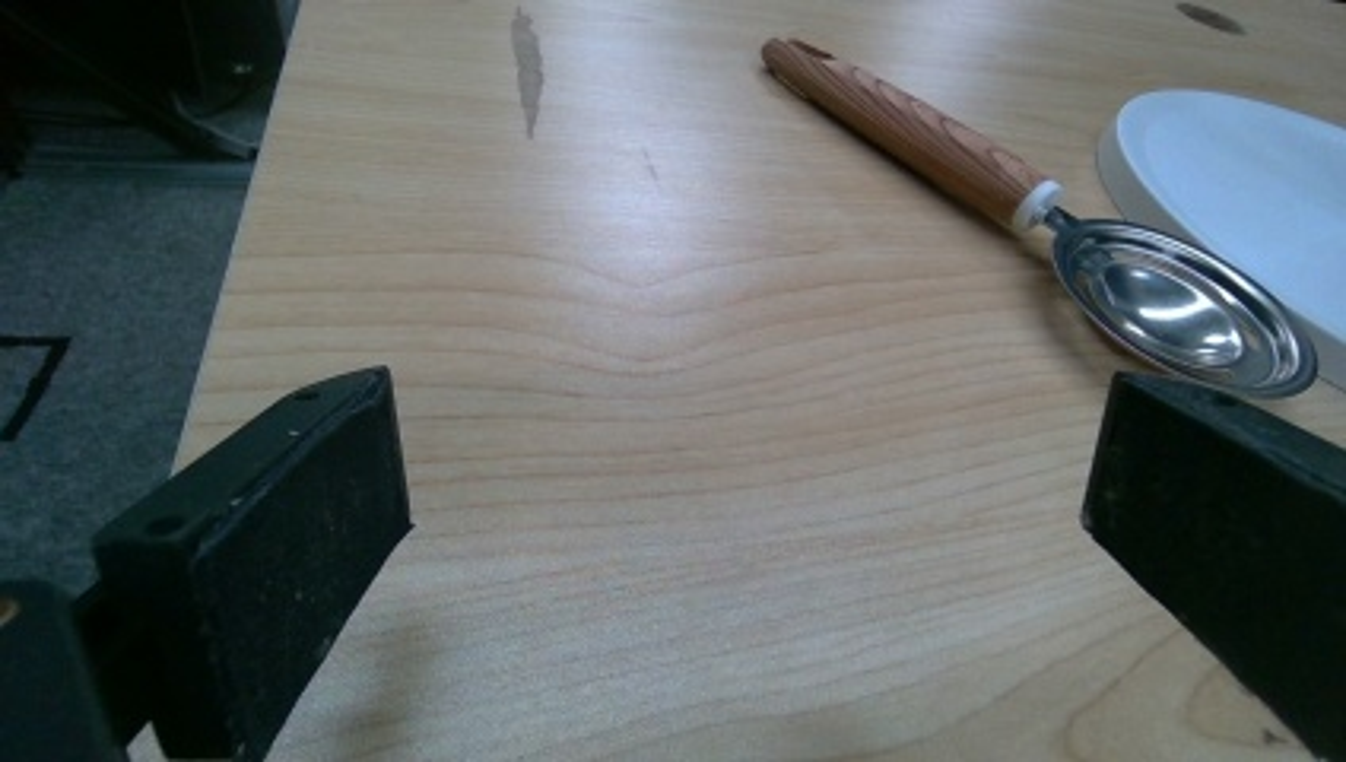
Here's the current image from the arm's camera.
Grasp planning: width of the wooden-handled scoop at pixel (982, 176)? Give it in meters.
~0.019 m
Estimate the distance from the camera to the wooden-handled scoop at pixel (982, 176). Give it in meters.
~0.214 m
